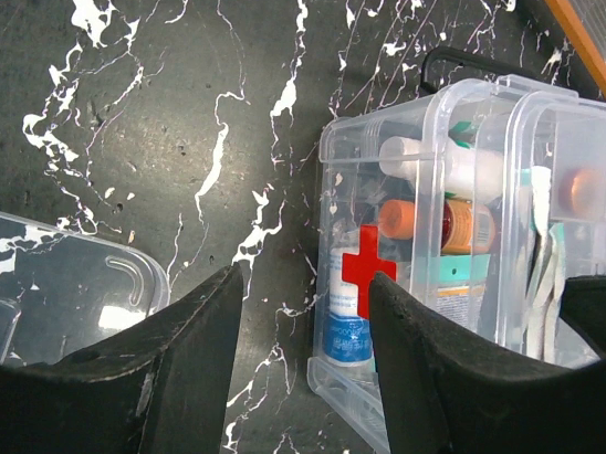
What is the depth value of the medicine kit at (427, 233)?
20.1 cm
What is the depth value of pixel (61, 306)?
24.3 cm
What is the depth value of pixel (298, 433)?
32.3 cm
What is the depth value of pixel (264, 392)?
30.7 cm
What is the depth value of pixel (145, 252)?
26.2 cm
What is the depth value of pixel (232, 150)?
28.0 cm
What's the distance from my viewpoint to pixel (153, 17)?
25.1 cm
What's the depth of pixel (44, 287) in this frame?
23.9 cm
